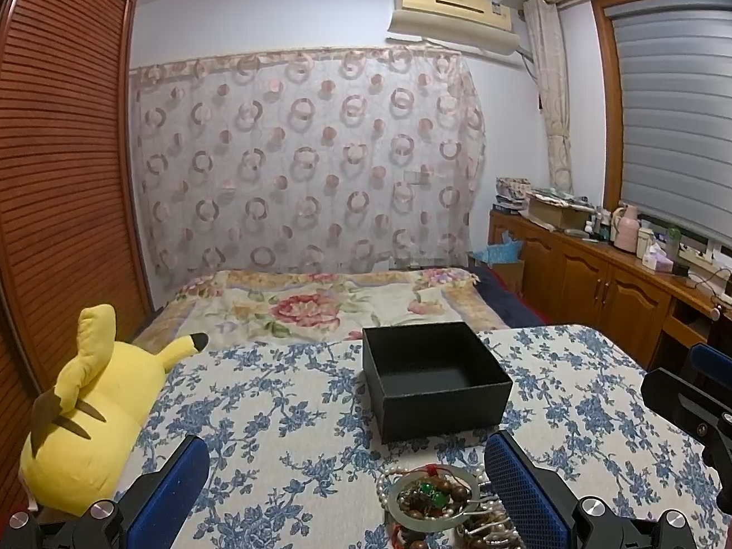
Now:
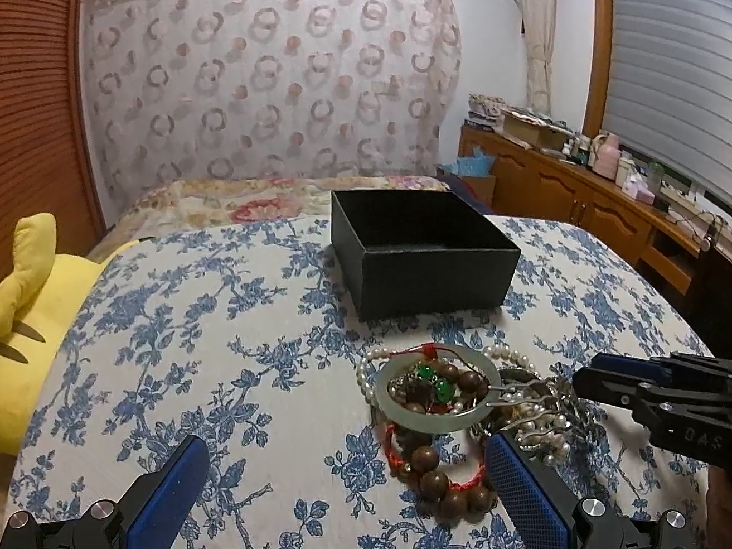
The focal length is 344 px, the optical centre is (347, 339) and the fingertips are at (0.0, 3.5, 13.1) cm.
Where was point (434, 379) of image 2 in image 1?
[431, 493]
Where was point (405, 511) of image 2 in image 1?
out of view
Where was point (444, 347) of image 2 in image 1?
[442, 467]
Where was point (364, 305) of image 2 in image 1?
[385, 431]
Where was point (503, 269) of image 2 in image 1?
[498, 398]
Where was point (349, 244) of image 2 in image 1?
[375, 381]
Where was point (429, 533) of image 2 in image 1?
out of view
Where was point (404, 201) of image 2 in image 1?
[421, 335]
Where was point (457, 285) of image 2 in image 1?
[461, 413]
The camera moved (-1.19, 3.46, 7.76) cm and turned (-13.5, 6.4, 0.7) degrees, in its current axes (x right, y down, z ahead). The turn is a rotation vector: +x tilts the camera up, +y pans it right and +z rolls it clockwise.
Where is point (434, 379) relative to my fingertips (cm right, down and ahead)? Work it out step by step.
Same point in image 1: (431, 493)
Lens distortion: too large to triangulate
Estimated depth ≈ 19.2 cm
Right of the camera ≈ 5.0 cm
Down from the camera ≈ 2.3 cm
Offset = (right, down, depth) - fingertips = (5.0, 2.3, 19.2) - (0.0, 3.5, 13.1) = (5.0, -1.2, 6.1) cm
Between the fingers? no
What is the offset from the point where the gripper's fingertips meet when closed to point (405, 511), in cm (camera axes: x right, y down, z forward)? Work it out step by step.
Same point in image 1: out of view, so can't triangulate
Estimated depth ≈ 15.1 cm
Right of the camera ≈ 2.8 cm
Down from the camera ≈ 8.4 cm
Offset = (right, down, depth) - fingertips = (2.8, 8.4, 15.1) - (0.0, 3.5, 13.1) = (2.8, 4.9, 2.0) cm
Between the fingers? no
